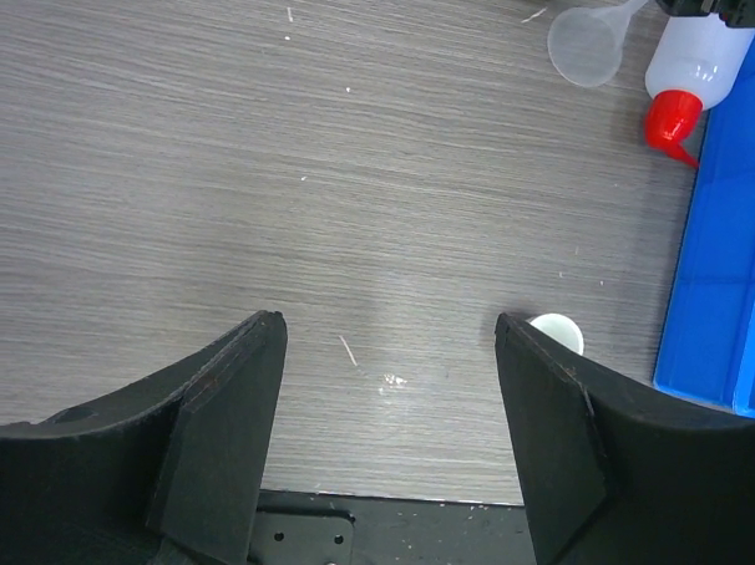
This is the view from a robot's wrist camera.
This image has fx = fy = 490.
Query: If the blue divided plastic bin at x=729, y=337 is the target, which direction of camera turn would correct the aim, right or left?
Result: Right.
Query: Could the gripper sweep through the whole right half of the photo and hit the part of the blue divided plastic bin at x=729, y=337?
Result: Yes.
